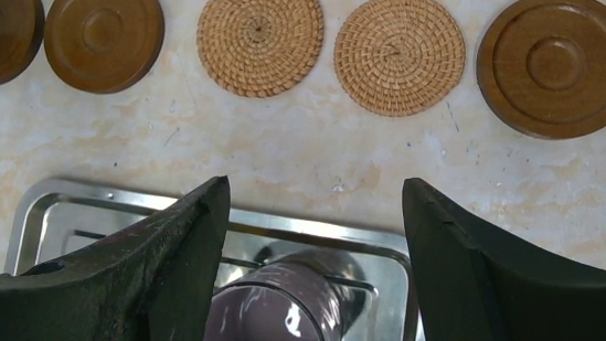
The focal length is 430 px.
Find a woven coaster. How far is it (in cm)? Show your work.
Pixel: (262, 23)
Endpoints: (198, 34), (322, 34)
Size in the image = 322 - 198 = 124 px
Actual size ≈ 10.6 cm
Depth = focal length × actual size / size in the image = 430 × 10.6 / 124 = 36.8 cm
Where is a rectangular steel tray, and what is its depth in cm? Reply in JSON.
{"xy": [63, 216], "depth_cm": 36.4}
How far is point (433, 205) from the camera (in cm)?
11.3
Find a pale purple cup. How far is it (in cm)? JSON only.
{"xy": [274, 322], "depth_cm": 32.5}
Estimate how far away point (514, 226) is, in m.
0.311
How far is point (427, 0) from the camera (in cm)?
33.5
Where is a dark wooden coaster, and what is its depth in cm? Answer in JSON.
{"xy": [559, 62], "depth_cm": 31.3}
